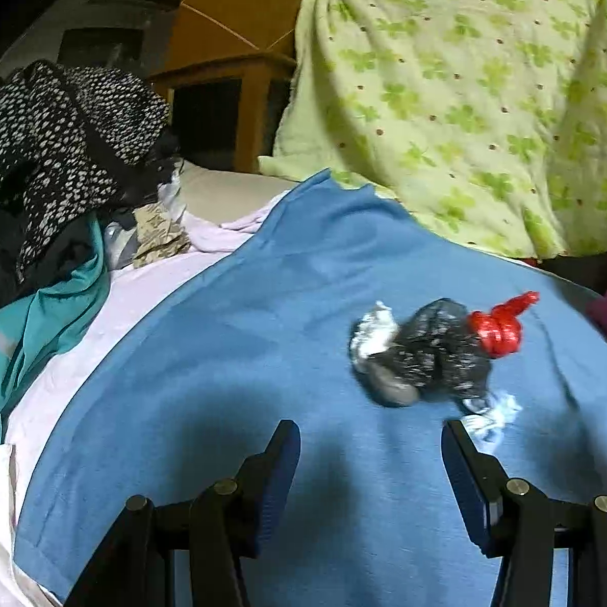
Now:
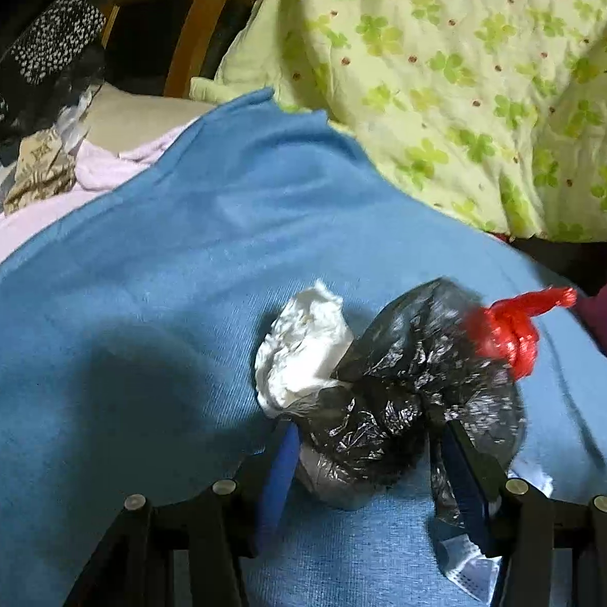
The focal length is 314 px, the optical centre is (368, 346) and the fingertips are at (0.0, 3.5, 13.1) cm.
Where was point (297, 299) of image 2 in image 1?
[370, 312]
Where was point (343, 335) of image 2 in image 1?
[395, 327]
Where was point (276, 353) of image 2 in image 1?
[362, 339]
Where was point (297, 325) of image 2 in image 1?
[371, 323]
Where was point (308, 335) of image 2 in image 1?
[377, 328]
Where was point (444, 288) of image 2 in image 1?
[446, 303]
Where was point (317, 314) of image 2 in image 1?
[380, 317]
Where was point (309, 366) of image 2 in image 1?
[379, 342]
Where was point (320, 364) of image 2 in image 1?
[384, 340]
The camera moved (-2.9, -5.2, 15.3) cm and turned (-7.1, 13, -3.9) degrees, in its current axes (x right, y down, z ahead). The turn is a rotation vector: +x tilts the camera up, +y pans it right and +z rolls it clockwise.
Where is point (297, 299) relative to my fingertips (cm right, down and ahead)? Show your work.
In image 1: (370, 312)
Lens distortion: small
With the camera's turn undone = (370, 312) rotated by (7.1, -13, 3.9) degrees = (301, 268)
Shift in y = 268 - 299 = -31 px
Pixels from centre = 268 - 346 = -78 px
Depth = (focal length * move down - pixels from centre * move ahead) / shift = (314 * (-5.2) - (-78) * 15.3) / (-31) = (-1632.8 - (-1193.4)) / (-31) = -439.4 / (-31) = 14.2 cm
Right of the camera = (x - centre x) * depth / focal length = (297 - 368) * 14.2 / 314 = -3.2 cm
Down from the camera = (y - centre y) * depth / focal length = (299 - 346) * 14.2 / 314 = -2.1 cm
From the fingertips = (right, down, depth) - fingertips = (-3.2, -2.1, 14.2) - (0.0, 3.5, 13.1) = (-3.2, -5.6, 1.1) cm
Between the fingers? no
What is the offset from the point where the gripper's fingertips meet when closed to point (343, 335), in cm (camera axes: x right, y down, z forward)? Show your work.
In image 1: (395, 327)
Lens distortion: small
With the camera's turn undone = (395, 327) rotated by (7.1, -13, 3.9) degrees = (326, 287)
Shift in y = 287 - 335 = -48 px
Pixels from centre = 287 - 346 = -59 px
Depth = (focal length * move down - pixels from centre * move ahead) / shift = (314 * (-5.2) - (-59) * 15.3) / (-48) = (-1632.8 - (-902.7)) / (-48) = -730.1 / (-48) = 15.2 cm
Right of the camera = (x - centre x) * depth / focal length = (343 - 368) * 15.2 / 314 = -1.2 cm
Down from the camera = (y - centre y) * depth / focal length = (335 - 346) * 15.2 / 314 = -0.5 cm
From the fingertips = (right, down, depth) - fingertips = (-1.2, -0.5, 15.2) - (0.0, 3.5, 13.1) = (-1.2, -4.0, 2.1) cm
Between the fingers? no
